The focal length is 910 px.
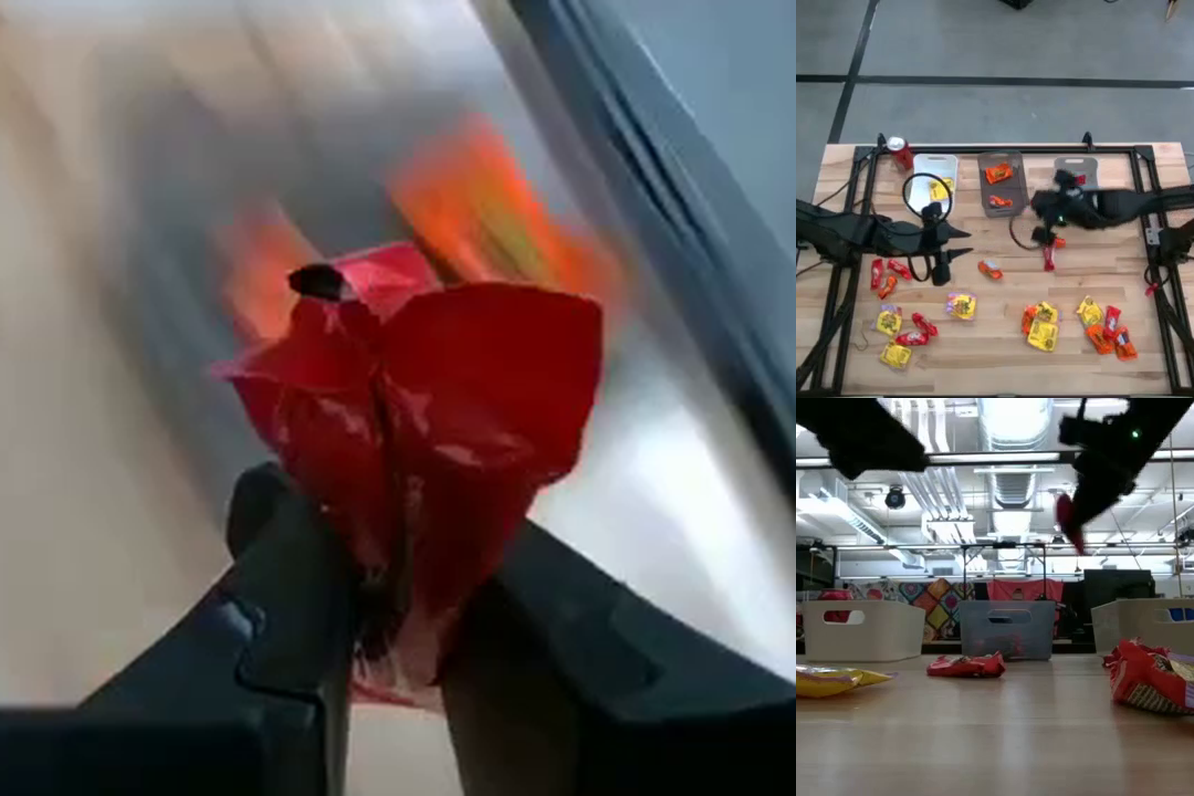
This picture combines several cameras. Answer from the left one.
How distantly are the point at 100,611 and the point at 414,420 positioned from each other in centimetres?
20.3

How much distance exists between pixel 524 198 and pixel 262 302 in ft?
0.38

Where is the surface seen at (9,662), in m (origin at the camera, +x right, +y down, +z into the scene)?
(-0.104, 0.071, 0.239)

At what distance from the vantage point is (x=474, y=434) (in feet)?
0.26

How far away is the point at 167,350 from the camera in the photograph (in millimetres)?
289

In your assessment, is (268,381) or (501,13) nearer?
(268,381)

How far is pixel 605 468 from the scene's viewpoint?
1.150ft

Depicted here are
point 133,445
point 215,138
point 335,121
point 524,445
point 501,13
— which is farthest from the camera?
point 501,13

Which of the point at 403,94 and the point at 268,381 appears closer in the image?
the point at 268,381

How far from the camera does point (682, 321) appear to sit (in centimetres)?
38.0

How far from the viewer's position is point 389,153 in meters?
0.36

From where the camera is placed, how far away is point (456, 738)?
9.3 centimetres

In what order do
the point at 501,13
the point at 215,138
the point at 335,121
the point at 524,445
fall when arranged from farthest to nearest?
the point at 501,13 > the point at 335,121 > the point at 215,138 > the point at 524,445

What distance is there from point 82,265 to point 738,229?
0.24 metres

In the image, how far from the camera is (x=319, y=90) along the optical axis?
1.182 feet

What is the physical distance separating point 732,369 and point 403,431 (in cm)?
33.4

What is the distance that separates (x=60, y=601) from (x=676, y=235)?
26.4 cm

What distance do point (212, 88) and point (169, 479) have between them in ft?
0.51

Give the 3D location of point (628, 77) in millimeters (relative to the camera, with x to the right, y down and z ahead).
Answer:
(102, -144, 415)

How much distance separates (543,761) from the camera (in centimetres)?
7.0

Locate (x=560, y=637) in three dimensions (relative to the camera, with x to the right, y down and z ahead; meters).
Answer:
(0.012, 0.018, 0.070)

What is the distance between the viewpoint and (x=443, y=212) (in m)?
0.34

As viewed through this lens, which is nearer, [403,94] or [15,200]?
[15,200]
